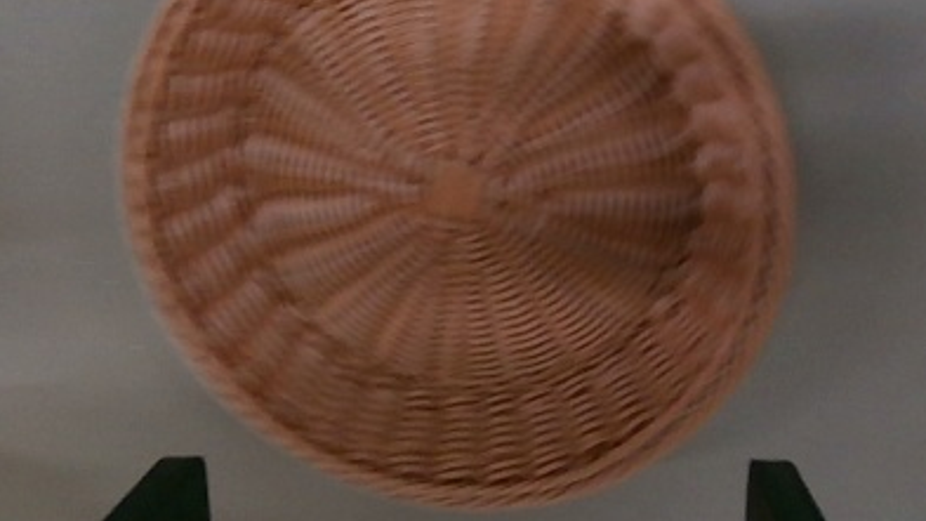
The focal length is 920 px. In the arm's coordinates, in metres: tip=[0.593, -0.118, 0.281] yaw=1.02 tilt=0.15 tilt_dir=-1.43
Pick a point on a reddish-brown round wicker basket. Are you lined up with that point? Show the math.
Reddish-brown round wicker basket: at (455, 180)
Spot straight below the gripper: (591, 142)
Error right in the picture ≈ -0.064 m
Error up in the picture ≈ -0.020 m
Picture right, in the arm's axes = (cos(yaw), sin(yaw)) = (cos(1.02), sin(1.02)) = (0.523, 0.852)
Picture up, in the arm's axes = (-sin(yaw), cos(yaw)) = (-0.852, 0.523)
Move = error right × picture right + error up × picture up = -0.064 × (0.523, 0.852) + (-0.020) × (-0.852, 0.523) = (-0.016, -0.065) m
Target = tip + move = (0.593, -0.118) + (-0.016, -0.065) = (0.577, -0.183) m
Distance to move = √((-0.016)² + (-0.065)²) = 0.067 m
Lined up (within 0.02 m)? 0.067 ≥ 0.02, so no
